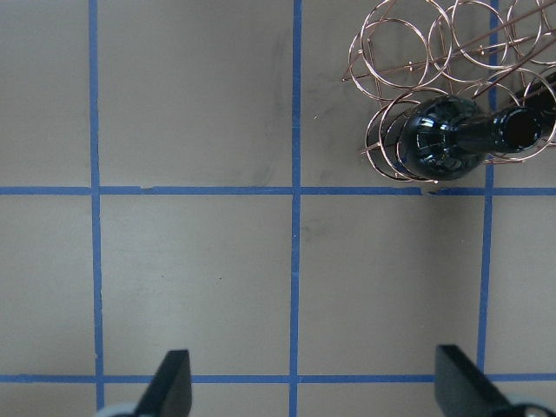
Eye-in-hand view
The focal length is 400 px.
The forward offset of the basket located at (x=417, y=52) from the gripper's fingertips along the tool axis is 13.4 inches.
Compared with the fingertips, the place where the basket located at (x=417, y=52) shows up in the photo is higher.
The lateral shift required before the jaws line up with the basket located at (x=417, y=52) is 6.0 inches right.
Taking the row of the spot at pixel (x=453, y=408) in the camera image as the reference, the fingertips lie above it.
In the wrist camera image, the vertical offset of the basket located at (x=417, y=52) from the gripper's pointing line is 8.4 inches up.
